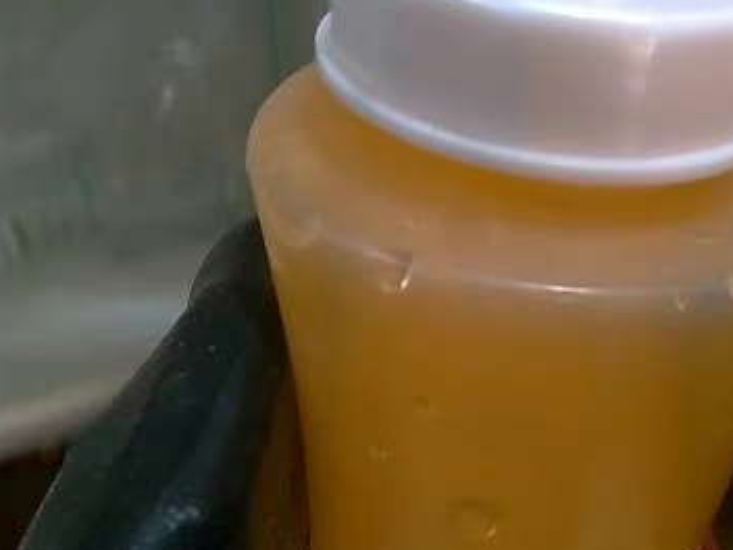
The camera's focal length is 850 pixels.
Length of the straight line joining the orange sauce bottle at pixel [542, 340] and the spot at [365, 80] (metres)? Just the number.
0.023
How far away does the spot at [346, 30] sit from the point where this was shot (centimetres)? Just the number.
6.1
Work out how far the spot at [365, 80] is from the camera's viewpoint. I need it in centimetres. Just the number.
6.1
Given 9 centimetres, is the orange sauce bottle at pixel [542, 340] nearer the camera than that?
yes
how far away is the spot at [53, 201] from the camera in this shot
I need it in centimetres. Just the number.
45.9
